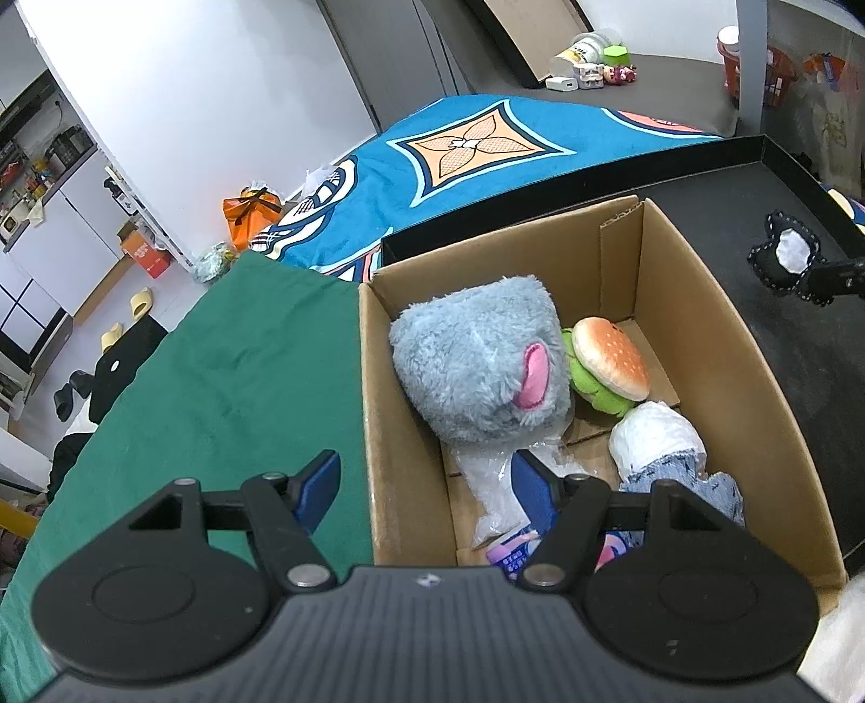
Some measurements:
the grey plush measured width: 7.2 centimeters
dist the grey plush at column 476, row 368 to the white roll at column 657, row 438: 9.7 centimeters
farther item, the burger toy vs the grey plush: the burger toy
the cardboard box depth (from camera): 14.7 centimeters
